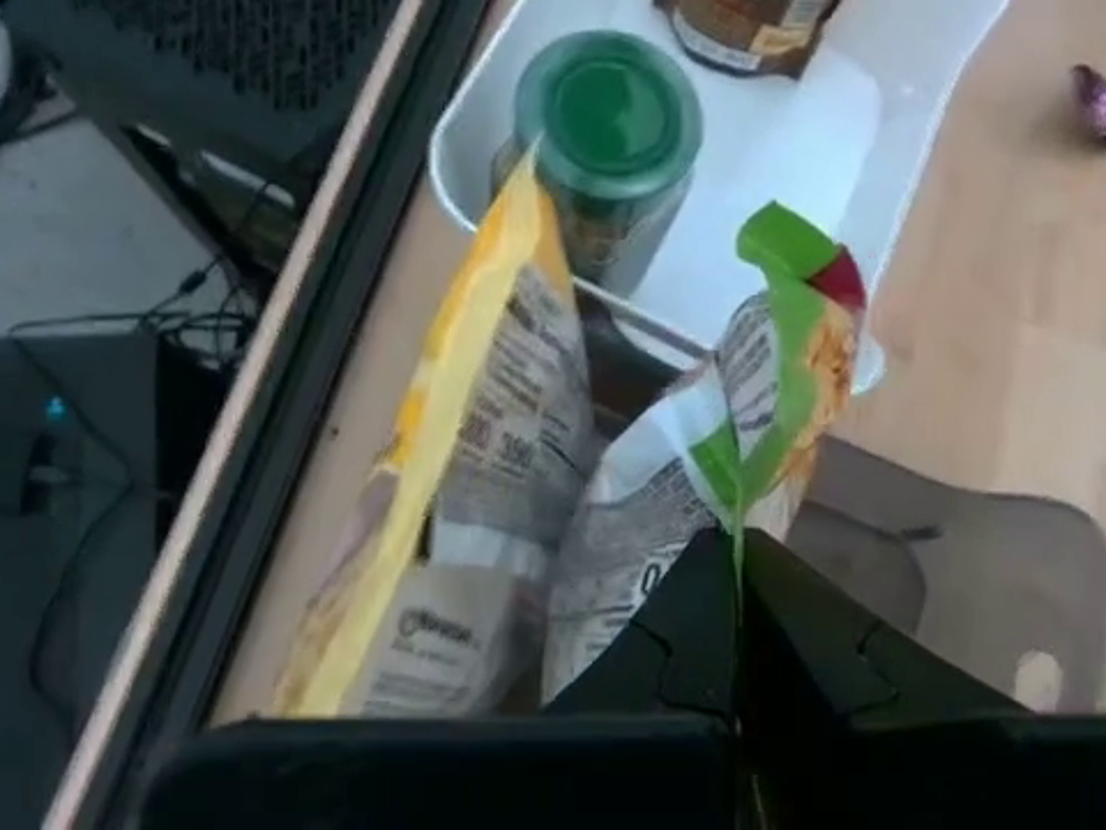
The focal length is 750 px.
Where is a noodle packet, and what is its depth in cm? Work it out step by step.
Location: (706, 464)
Opposite edges: (628, 432), (787, 529)
Apparent span = √((787 - 628)² + (529 - 432)²) = 186 px
Physical span ≈ 3.0 cm
Distance from the camera = focal length × physical span / apparent span = 750 × 3.0 / 186 = 12.1 cm
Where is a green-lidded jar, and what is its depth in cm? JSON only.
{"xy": [609, 111], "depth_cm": 17.4}
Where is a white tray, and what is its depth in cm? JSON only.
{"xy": [819, 139], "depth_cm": 31.3}
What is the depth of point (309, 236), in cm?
25.1
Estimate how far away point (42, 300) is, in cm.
101.1
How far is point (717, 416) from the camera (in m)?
0.113
